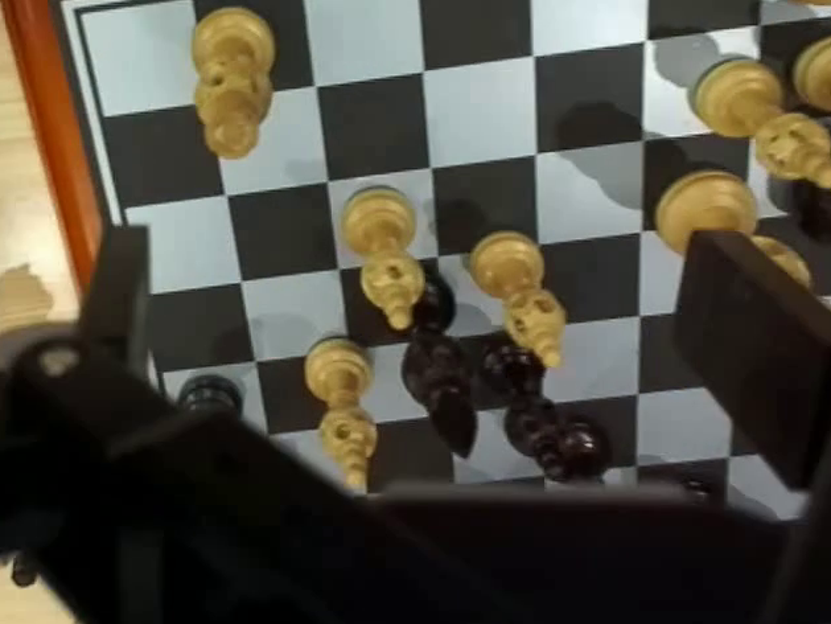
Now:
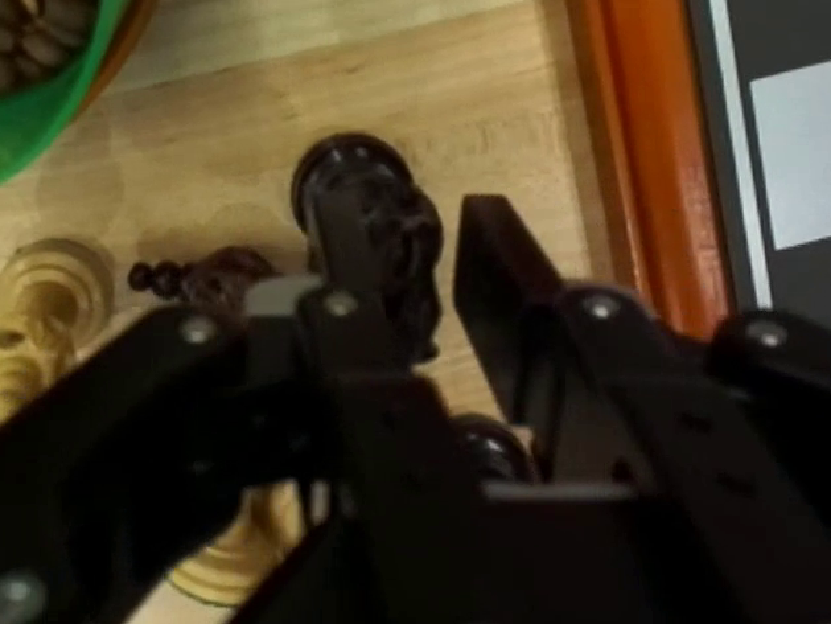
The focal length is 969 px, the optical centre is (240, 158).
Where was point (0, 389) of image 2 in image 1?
out of view
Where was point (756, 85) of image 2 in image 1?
[128, 211]
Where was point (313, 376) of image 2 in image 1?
on the gripper
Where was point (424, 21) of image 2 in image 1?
out of view
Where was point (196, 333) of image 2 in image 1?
on the gripper
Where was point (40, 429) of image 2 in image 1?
on the gripper
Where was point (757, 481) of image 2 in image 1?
on the gripper
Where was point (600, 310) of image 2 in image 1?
on the gripper
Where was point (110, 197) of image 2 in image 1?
out of view
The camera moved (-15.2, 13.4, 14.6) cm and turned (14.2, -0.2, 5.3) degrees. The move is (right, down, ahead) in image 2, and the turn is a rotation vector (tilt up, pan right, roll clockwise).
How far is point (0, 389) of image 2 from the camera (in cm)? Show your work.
Same point in image 1: out of view, so can't triangulate
Depth by eye ≈ 18.7 cm
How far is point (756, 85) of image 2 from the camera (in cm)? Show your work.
Same point in image 1: (128, 211)
Lens distortion: small
With the camera's turn undone = (128, 211) rotated by (-14.2, 0.2, -5.3) degrees = (143, 471)
Parallax in x = 143 - 756 = -613 px
Pixels from centre = 143 - 240 = -97 px
Depth = (focal length * move right - pixels from centre * move ahead) / parallax = (969 * (-15.2) - (-97) * 14.6) / (-613) = (-14728.8 - (-1416.2)) / (-613) = -13312.6 / (-613) = 21.7 cm
